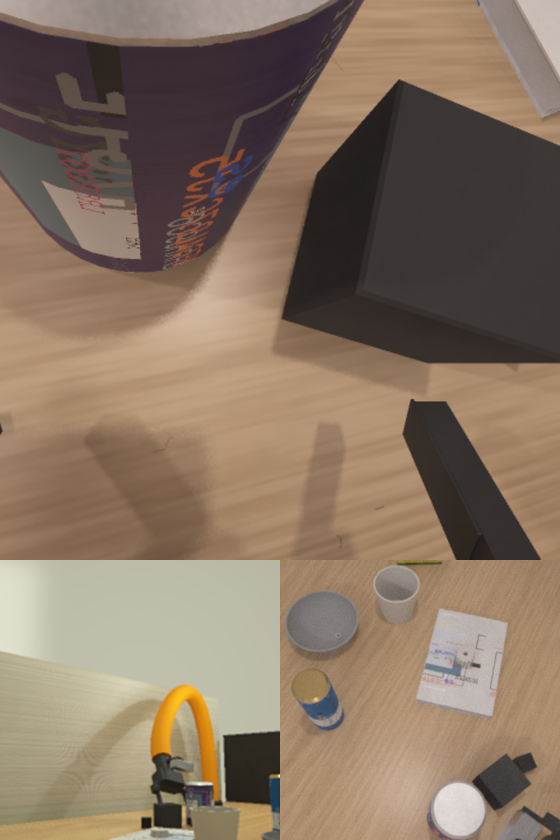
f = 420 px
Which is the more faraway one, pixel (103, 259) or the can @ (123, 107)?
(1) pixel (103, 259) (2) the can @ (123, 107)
1

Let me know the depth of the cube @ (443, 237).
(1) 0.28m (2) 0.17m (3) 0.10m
3

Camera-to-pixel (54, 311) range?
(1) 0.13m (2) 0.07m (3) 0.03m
1

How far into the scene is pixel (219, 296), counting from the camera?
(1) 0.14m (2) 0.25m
1

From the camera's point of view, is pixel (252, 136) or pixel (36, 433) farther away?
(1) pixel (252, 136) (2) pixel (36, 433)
2

